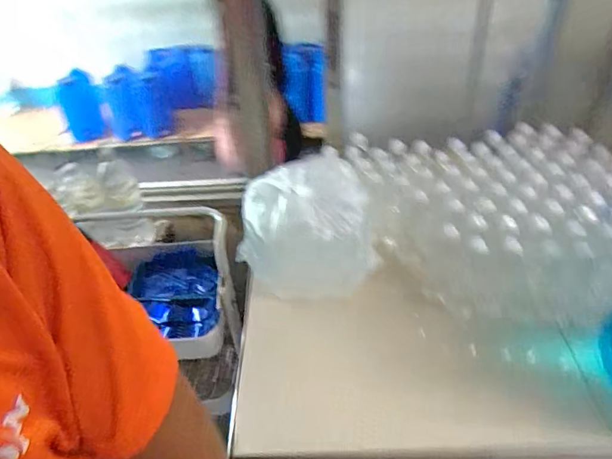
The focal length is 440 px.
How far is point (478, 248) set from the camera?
0.792 m

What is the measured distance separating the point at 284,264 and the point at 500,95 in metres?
1.694

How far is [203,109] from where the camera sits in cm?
280.2

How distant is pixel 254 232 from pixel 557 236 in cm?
55.8

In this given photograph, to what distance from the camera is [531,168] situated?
2.991 feet

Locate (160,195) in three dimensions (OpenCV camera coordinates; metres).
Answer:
(-0.436, -0.101, 1.311)

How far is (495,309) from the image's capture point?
0.888 meters

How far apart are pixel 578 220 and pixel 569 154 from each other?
0.248 metres

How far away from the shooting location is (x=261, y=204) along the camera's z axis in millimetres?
848

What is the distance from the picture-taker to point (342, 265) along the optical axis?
2.769 ft

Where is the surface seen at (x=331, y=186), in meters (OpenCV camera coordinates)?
(0.049, -0.080, 0.821)

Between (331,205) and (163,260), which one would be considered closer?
(331,205)

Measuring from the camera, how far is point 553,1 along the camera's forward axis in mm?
1450

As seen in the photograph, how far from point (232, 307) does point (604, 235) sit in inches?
29.71

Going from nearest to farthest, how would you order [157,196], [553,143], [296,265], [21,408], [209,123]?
[21,408], [296,265], [553,143], [157,196], [209,123]

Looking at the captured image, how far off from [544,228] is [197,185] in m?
0.950

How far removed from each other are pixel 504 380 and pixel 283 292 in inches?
18.12

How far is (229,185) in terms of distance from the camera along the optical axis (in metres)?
1.321

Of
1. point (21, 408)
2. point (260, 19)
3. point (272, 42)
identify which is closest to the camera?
point (21, 408)

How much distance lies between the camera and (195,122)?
277.6 centimetres

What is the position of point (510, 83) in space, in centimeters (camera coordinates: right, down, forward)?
(92.7, -66.2, 198.2)

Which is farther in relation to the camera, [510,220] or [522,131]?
[522,131]

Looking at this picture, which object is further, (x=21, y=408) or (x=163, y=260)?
(x=163, y=260)
